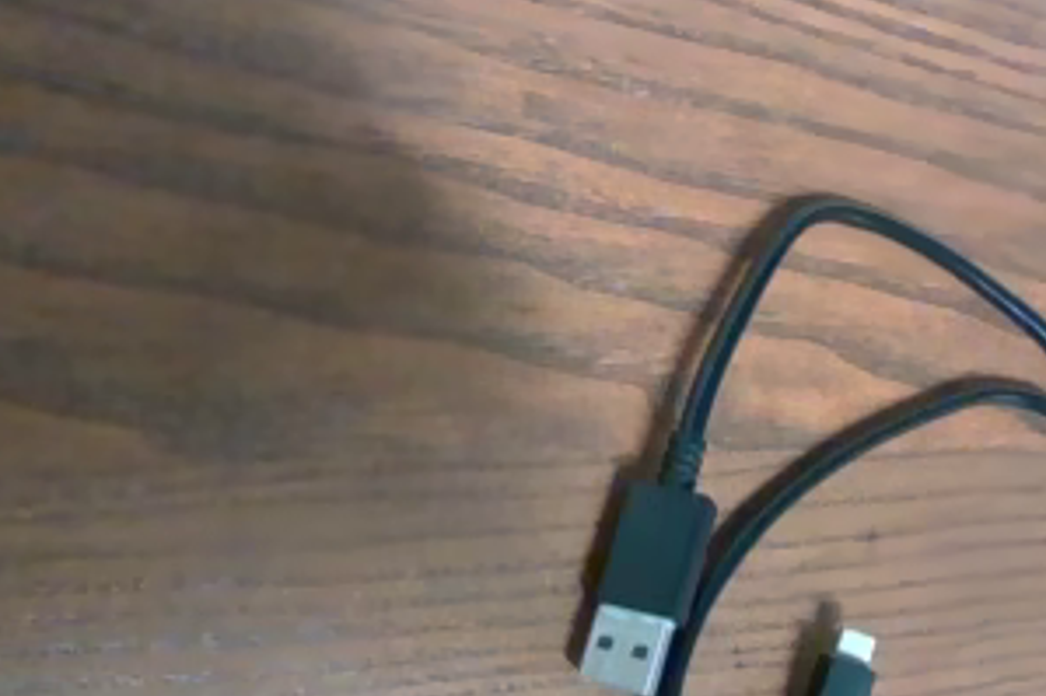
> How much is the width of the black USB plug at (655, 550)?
Approx. 1.5 cm
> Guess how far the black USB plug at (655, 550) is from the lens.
Approx. 18.2 cm
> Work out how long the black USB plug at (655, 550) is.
Approx. 3.4 cm
